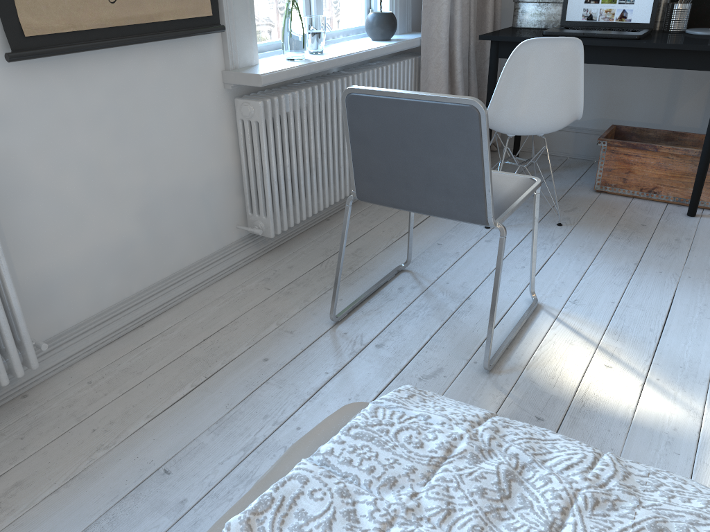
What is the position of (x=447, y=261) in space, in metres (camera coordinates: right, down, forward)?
(0.38, -0.06, 2.50)

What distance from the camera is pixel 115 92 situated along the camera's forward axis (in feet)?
6.16

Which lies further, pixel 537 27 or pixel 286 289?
pixel 537 27

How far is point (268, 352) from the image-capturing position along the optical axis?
6.38ft

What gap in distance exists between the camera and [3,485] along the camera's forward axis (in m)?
1.47

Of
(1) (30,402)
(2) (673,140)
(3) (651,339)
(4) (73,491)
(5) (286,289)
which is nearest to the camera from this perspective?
(4) (73,491)

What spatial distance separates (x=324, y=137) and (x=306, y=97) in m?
0.20

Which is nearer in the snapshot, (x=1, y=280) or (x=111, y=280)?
(x=1, y=280)

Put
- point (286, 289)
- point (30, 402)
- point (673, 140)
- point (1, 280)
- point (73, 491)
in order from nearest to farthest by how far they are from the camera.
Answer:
point (73, 491), point (1, 280), point (30, 402), point (286, 289), point (673, 140)

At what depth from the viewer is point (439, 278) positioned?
7.82ft

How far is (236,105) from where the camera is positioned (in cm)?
229

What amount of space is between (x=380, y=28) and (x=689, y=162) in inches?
62.8

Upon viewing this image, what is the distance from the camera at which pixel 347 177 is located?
2857mm

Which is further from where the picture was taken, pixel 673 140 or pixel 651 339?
pixel 673 140

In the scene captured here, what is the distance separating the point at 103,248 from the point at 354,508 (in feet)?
5.23

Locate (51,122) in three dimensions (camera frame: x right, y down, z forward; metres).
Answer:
(-0.85, -0.43, 1.73)

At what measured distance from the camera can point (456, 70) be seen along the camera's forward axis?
10.6 feet

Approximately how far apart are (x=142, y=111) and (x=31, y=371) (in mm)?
870

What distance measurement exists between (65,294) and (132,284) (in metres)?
0.25

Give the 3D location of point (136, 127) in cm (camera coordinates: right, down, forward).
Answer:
(-70, -48, 197)

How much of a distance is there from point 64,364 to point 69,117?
743 millimetres

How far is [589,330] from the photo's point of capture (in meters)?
2.03

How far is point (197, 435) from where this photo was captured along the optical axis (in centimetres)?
161
